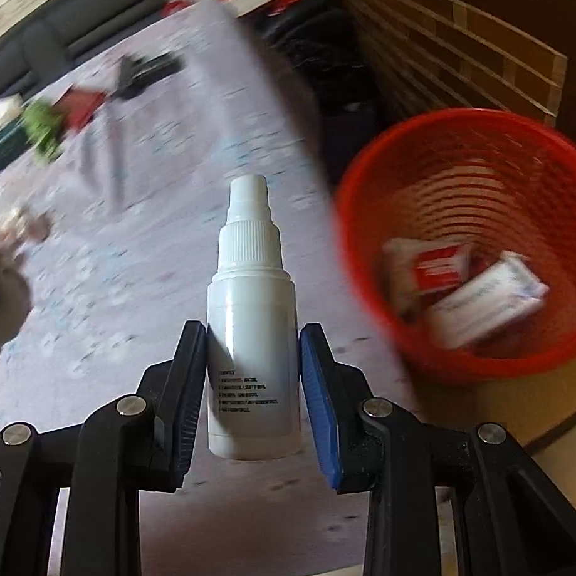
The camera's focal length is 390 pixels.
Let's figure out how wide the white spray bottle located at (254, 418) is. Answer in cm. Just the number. 3
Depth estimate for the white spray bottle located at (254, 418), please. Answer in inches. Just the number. 4
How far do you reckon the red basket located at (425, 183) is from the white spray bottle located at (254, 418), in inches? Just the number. 11
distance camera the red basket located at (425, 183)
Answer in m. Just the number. 0.30
